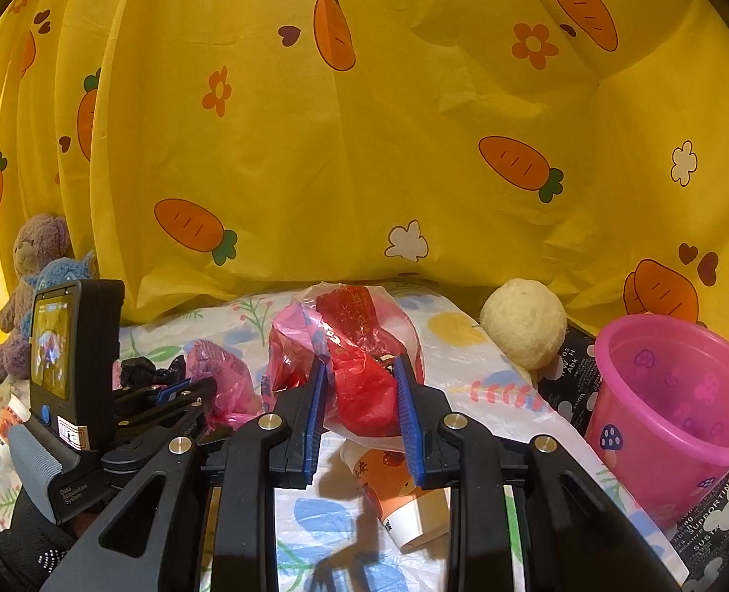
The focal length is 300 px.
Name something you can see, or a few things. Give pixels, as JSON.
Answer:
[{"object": "pink plastic bin", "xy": [675, 403]}]

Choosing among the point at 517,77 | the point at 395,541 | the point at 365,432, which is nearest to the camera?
the point at 365,432

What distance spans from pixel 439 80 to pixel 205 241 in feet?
1.56

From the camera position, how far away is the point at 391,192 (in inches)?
14.74

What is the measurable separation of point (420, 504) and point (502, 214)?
473 millimetres

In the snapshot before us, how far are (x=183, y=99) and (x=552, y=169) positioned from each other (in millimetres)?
640

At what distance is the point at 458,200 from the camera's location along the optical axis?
44.0cm

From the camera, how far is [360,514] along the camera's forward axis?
0.17 m

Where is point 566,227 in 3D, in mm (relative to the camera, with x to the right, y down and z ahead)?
(379, -126, 461)

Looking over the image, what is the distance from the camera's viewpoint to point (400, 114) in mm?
367

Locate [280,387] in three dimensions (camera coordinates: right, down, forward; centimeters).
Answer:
(-4.0, 4.3, 13.4)

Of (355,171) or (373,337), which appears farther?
(355,171)

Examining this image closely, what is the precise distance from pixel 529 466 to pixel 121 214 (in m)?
0.52

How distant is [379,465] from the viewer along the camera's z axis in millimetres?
159

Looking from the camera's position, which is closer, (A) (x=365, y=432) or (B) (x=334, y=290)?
(A) (x=365, y=432)

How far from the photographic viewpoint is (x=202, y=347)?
224 millimetres

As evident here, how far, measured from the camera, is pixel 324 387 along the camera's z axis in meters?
0.11

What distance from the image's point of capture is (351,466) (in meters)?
0.18
